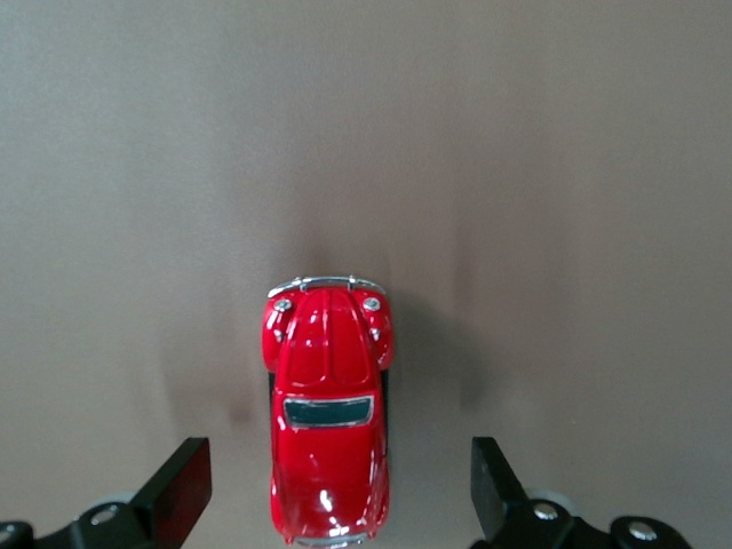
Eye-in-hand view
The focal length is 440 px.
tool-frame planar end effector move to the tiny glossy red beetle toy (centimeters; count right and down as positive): [0, -2]
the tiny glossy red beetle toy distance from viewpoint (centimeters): 14
